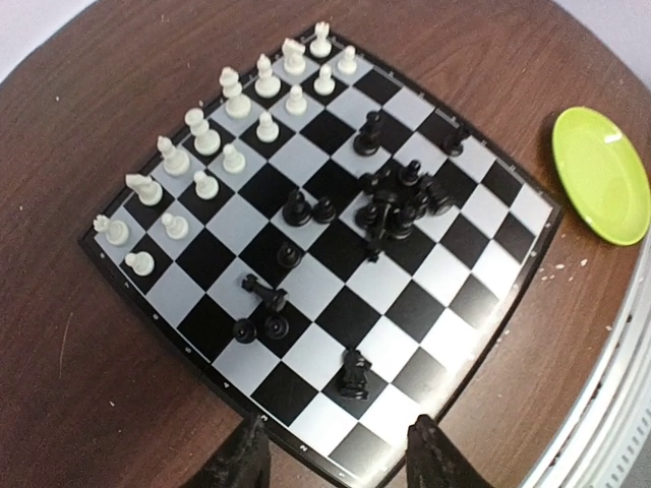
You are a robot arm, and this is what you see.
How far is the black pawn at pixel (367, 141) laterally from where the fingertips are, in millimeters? Right: 21 millimeters
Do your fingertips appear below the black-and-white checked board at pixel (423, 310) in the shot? Yes
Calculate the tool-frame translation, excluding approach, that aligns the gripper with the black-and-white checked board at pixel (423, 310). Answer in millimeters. Right: 56 millimeters, then down: 37 millimeters
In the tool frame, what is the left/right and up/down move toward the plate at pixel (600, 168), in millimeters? Right: 273 millimeters, then up: 55 millimeters
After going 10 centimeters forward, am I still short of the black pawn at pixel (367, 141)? Yes
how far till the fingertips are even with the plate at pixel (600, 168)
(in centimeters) 22.8 centimeters
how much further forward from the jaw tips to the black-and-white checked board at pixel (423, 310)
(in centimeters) 12.1 centimeters
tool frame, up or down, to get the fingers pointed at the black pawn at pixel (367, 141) Up
